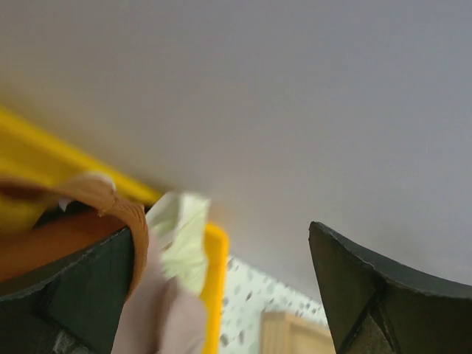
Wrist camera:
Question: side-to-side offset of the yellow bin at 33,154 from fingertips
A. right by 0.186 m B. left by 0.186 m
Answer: B. left by 0.186 m

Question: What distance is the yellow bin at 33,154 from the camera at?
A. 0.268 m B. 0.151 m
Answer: A. 0.268 m

